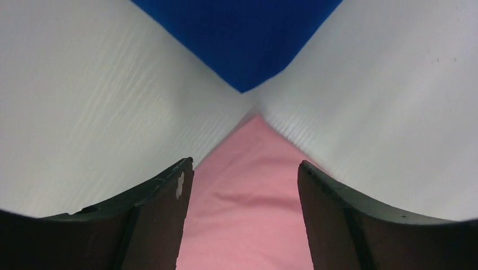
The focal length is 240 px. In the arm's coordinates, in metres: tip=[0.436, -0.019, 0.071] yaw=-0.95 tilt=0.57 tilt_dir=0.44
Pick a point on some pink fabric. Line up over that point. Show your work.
Pink fabric: at (244, 234)
Spot straight below the gripper: (236, 140)
Gap right in the picture ≈ 0.009 m
Gap up in the picture ≈ -0.096 m
Picture right, in the arm's axes = (cos(yaw), sin(yaw)) = (cos(-0.95), sin(-0.95)) = (0.582, -0.813)
Picture up, in the arm's axes = (-sin(yaw), cos(yaw)) = (0.813, 0.582)
Move = gap right × picture right + gap up × picture up = 0.009 × (0.582, -0.813) + (-0.096) × (0.813, 0.582) = (-0.073, -0.063) m
Target = tip + move = (0.436, -0.019) + (-0.073, -0.063) = (0.363, -0.082) m
Length of the move = √((-0.073)² + (-0.063)²) = 0.096 m
Lined up already (within 0.02 m)? 0.096 ≥ 0.02, so no
